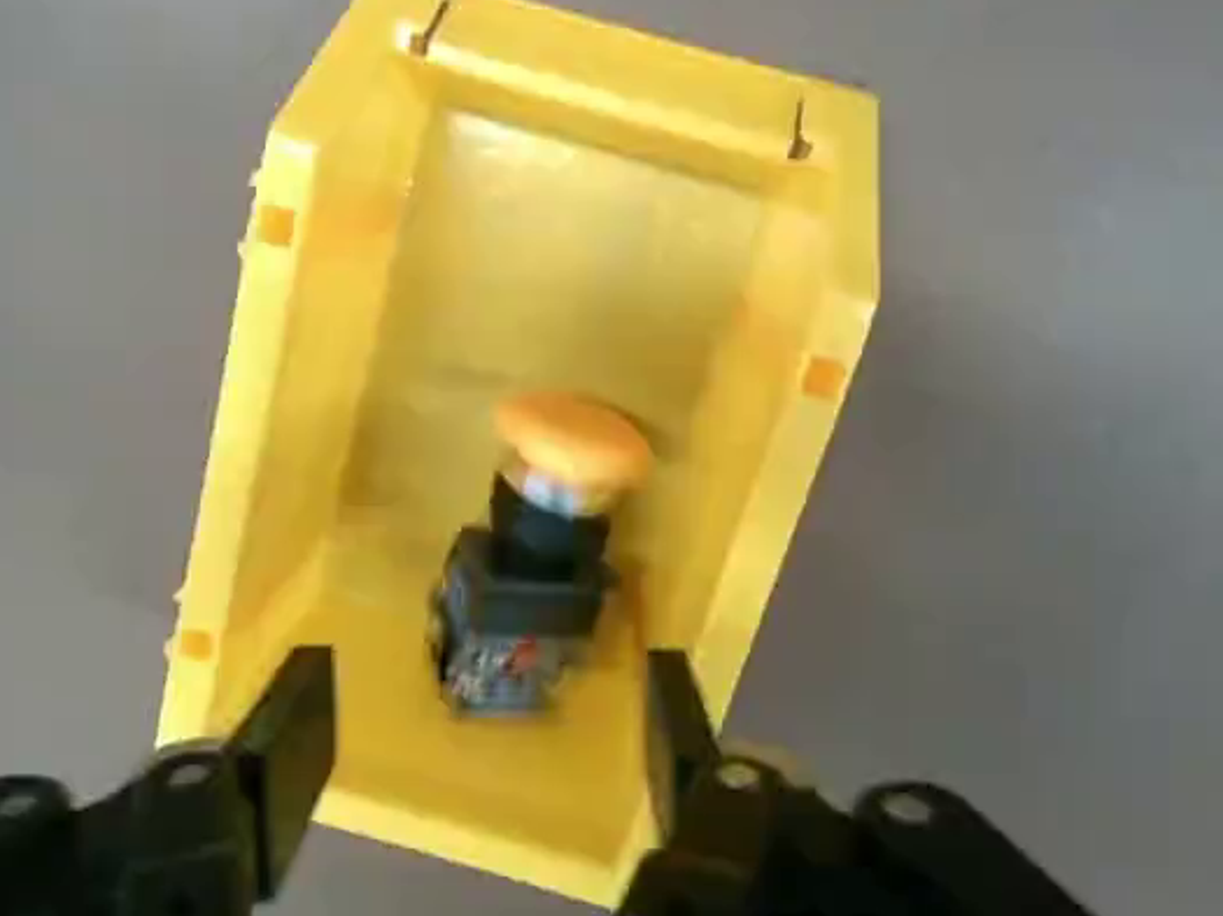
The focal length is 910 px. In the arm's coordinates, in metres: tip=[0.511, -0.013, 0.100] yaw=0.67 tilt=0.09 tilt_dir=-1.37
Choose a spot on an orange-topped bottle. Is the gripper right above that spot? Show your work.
Orange-topped bottle: pixel (541, 534)
Where the gripper would land: (522, 542)
Gap right in the picture ~ 0.004 m
Gap up in the picture ~ 0.002 m
Picture right, in the arm's axes = (cos(yaw), sin(yaw)) = (cos(0.67), sin(0.67)) = (0.784, 0.621)
Picture up, in the arm's axes = (-sin(yaw), cos(yaw)) = (-0.621, 0.784)
Move = gap right * picture right + gap up * picture up = 0.004 * (0.784, 0.621) + 0.002 * (-0.621, 0.784) = (0.002, 0.004) m
Goal = tip + move = (0.511, -0.013) + (0.002, 0.004) = (0.513, -0.009) m
Distance to move = sqrt(0.002**2 + 0.004**2) = 0.004 m
Lined up (within 0.02 m)? 0.004 < 0.02, so yes
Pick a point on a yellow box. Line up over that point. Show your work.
Yellow box: pixel (341, 243)
Where the gripper would land: (522, 542)
Gap right in the picture ~ -0.036 m
Gap up in the picture ~ 0.074 m
Picture right, in the arm's axes = (cos(yaw), sin(yaw)) = (cos(0.67), sin(0.67)) = (0.784, 0.621)
Picture up, in the arm's axes = (-sin(yaw), cos(yaw)) = (-0.621, 0.784)
Move = gap right * picture right + gap up * picture up = -0.036 * (0.784, 0.621) + 0.074 * (-0.621, 0.784) = (-0.074, 0.036) m
Goal = tip + move = (0.511, -0.013) + (-0.074, 0.036) = (0.437, 0.023) m
Distance to move = sqrt((-0.074)**2 + 0.036**2) = 0.082 m
Already lined up (within 0.02 m)? 0.082 >= 0.02, so no
